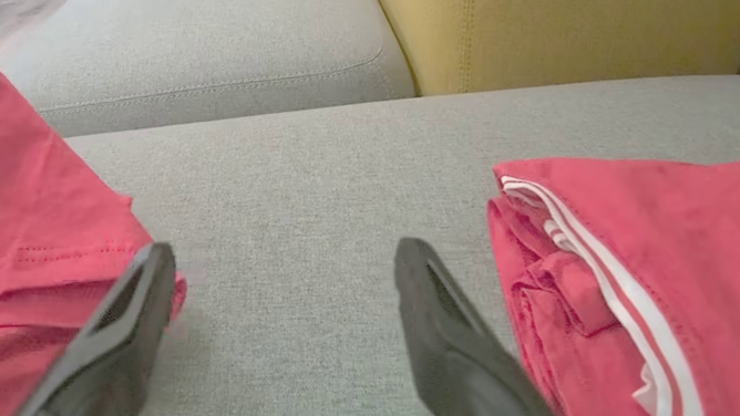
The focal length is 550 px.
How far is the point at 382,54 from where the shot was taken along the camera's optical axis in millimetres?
653

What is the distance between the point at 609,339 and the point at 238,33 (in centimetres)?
55.8

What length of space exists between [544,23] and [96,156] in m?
0.424

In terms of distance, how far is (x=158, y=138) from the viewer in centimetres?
41.6

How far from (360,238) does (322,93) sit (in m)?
0.353

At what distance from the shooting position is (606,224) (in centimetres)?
25.0

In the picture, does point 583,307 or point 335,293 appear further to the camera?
point 335,293

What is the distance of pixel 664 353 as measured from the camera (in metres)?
0.207

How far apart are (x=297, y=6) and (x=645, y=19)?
395mm

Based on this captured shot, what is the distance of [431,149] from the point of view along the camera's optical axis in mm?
367

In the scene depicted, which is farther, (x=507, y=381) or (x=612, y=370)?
(x=612, y=370)

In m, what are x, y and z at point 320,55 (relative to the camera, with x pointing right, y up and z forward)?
(-0.057, 0.174, 0.624)

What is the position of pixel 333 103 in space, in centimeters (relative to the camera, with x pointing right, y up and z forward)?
(-4.2, 11.8, 61.5)

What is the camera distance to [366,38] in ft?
2.182

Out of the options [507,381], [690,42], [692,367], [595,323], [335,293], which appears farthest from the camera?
[690,42]

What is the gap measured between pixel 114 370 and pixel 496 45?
545 mm

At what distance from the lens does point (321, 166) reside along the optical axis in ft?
1.161

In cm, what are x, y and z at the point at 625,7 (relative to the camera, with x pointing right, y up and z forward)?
(23.2, 18.6, 54.6)

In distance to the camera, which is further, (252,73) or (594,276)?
(252,73)

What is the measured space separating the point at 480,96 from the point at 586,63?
0.190 m

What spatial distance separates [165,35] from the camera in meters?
0.653

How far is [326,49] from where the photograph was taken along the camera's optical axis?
2.080ft

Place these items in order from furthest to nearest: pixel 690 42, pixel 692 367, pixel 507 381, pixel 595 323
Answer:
pixel 690 42 → pixel 595 323 → pixel 692 367 → pixel 507 381
